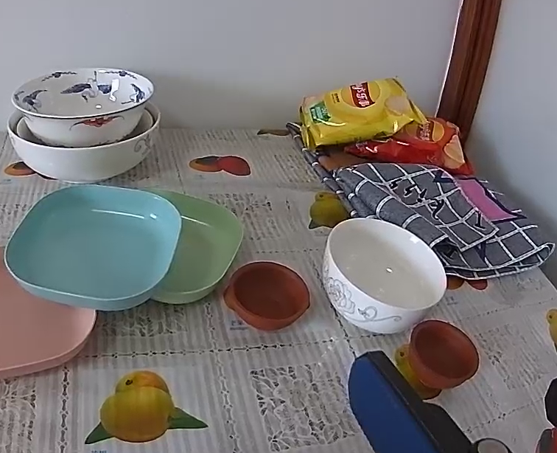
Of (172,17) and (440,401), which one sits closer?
(440,401)

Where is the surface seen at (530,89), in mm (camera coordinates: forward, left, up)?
(685, -459, 228)

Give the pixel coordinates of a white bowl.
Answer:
(384, 285)

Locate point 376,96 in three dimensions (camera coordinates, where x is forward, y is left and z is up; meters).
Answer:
(0.649, -0.152, 0.189)

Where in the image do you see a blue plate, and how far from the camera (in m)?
(93,246), 0.383 m

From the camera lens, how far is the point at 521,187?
735mm

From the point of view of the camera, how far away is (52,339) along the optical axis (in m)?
0.321

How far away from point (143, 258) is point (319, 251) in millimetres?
202

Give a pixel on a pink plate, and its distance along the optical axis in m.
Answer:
[1,318], 0.322 m

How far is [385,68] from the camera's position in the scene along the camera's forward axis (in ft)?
2.534

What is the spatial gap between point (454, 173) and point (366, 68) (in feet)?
0.808

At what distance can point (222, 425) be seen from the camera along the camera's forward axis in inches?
12.21

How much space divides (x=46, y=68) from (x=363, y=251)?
0.498 metres

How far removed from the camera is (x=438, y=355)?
38.4cm

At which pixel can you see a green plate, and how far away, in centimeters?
(203,246), 46.1 centimeters

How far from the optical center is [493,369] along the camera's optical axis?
0.403 m

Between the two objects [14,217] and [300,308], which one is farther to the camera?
[14,217]

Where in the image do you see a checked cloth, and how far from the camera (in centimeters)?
(445, 215), 56.2 centimeters

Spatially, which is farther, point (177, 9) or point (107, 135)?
point (177, 9)

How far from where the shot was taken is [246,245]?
1.573 ft

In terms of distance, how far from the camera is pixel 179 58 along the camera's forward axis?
0.635m

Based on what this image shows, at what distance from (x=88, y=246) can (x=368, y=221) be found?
0.898 ft
